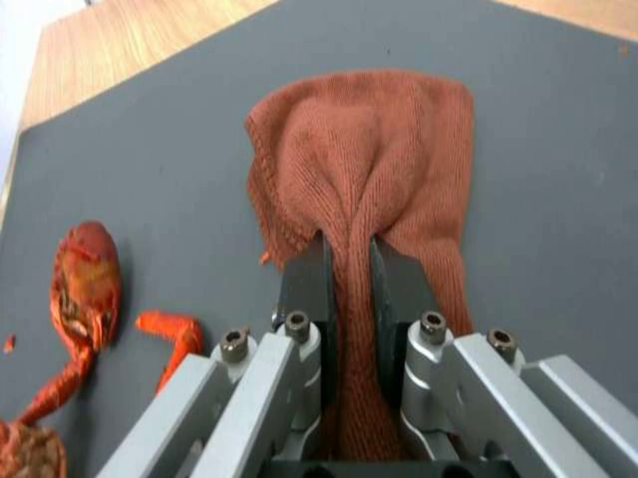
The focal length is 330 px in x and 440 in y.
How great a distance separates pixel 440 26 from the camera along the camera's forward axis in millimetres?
321

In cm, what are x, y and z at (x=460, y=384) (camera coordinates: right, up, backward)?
(3.2, -2.5, -7.4)

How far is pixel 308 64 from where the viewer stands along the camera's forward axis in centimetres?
32.1

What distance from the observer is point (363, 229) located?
0.416 feet

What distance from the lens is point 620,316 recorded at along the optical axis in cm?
13.9

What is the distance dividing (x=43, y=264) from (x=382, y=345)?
0.251 m

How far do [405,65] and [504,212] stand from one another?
15.4 cm

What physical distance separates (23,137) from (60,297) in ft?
0.925

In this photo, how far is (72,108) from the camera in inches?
14.89

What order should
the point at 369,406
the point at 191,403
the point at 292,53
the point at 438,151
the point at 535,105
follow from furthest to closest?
1. the point at 292,53
2. the point at 535,105
3. the point at 438,151
4. the point at 369,406
5. the point at 191,403

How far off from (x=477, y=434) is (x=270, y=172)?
4.58 inches

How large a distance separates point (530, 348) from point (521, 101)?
6.15 inches

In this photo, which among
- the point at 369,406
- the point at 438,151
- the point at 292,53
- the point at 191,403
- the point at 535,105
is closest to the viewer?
the point at 191,403

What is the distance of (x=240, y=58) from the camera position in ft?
1.178

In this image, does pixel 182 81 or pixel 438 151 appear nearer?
pixel 438 151

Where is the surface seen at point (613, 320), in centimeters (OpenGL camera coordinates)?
(12.6, -2.5, -13.8)

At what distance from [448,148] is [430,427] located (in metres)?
0.122

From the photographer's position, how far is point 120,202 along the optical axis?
251 millimetres

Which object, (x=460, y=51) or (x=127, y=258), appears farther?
(x=460, y=51)

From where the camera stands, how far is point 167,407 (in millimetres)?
66

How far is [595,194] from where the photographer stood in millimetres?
176

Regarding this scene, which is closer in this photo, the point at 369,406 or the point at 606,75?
the point at 369,406

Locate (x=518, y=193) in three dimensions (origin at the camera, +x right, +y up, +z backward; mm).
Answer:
(114, 21, -186)
